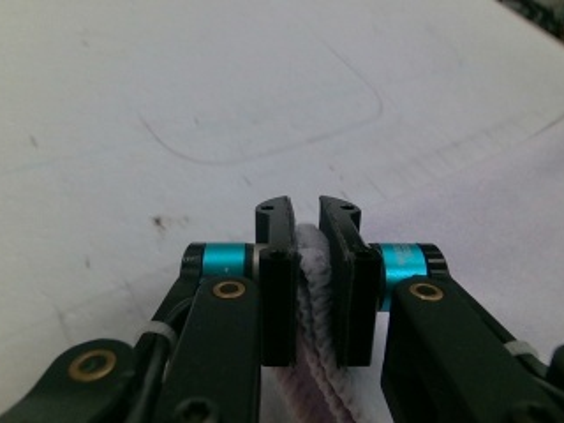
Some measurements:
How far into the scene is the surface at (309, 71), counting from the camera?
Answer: About 23.0 cm.
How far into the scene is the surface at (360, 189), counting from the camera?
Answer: About 17.9 cm.
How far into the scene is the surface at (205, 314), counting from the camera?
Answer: About 6.3 cm.
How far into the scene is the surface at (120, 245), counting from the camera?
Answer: About 12.4 cm.
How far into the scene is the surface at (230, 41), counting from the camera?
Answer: About 22.4 cm.
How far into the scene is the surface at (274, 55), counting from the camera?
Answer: About 22.9 cm.
